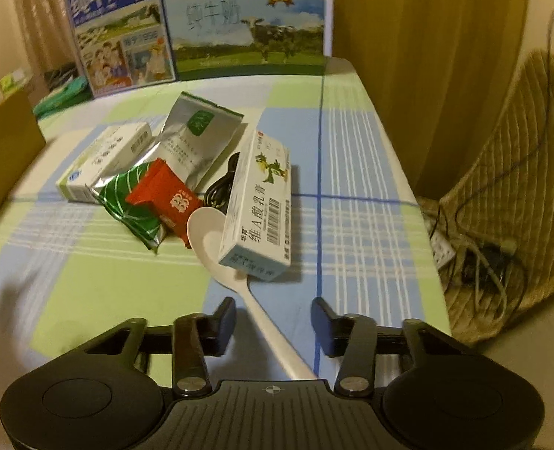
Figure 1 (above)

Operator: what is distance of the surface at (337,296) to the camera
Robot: 6.9 inches.
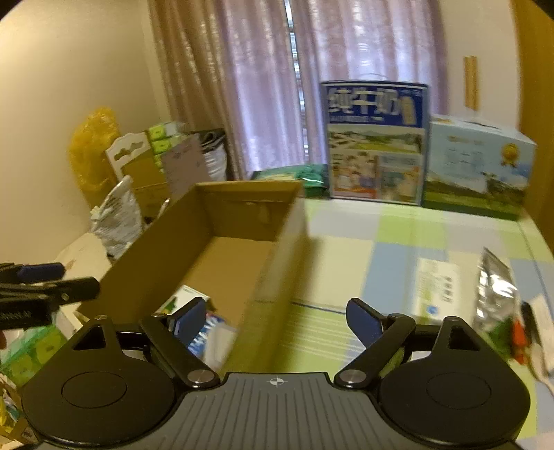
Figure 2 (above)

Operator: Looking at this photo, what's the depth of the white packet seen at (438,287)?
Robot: 12.6 inches.
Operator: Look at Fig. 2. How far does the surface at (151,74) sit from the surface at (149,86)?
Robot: 3.7 inches.
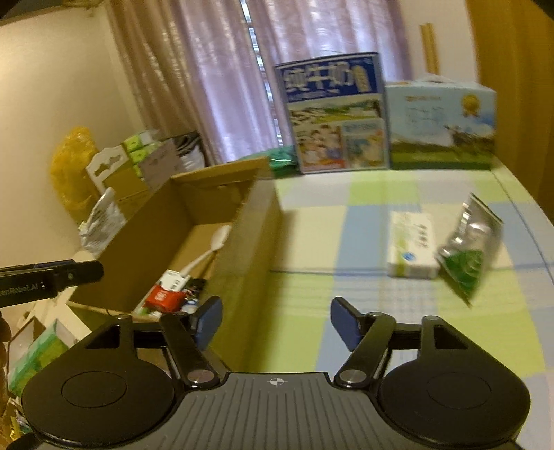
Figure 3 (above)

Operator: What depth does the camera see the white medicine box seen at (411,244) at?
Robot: 13.1 inches.
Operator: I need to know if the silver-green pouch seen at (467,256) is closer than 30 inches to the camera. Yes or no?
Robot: Yes.
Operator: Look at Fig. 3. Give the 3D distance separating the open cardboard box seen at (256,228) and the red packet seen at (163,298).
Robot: 6.4 inches.
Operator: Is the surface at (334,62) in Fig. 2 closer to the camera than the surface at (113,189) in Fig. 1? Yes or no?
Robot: No.
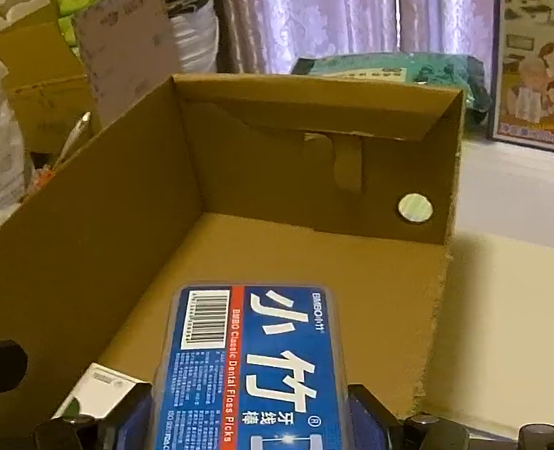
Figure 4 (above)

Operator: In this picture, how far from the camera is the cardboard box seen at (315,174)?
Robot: 15.1 inches.
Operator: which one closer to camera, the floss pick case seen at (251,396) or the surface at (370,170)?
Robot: The floss pick case seen at (251,396).
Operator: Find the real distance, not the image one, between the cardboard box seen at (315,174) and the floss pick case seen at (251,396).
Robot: 10.8 inches.
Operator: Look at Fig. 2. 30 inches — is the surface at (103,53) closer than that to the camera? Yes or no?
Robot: No.
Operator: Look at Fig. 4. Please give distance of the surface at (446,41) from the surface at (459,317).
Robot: 47.7 inches.
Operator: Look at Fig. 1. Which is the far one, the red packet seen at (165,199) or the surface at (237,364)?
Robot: The red packet seen at (165,199).
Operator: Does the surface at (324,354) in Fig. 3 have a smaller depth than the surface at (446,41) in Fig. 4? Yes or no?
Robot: Yes.
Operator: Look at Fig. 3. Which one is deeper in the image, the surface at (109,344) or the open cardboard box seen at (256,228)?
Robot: The open cardboard box seen at (256,228).
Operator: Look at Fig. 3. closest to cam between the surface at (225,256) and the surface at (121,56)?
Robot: The surface at (225,256).
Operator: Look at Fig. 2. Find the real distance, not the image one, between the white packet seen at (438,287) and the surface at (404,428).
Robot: 13.9 inches.
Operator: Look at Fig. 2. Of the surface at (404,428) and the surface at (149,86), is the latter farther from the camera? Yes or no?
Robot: Yes.
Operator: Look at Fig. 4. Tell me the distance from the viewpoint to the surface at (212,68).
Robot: 58.7 inches.
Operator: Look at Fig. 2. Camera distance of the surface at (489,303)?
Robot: 10.3 inches.
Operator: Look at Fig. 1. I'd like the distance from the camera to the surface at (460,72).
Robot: 19.4 inches.
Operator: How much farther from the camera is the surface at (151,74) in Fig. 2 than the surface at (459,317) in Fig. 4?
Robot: 45.8 inches.
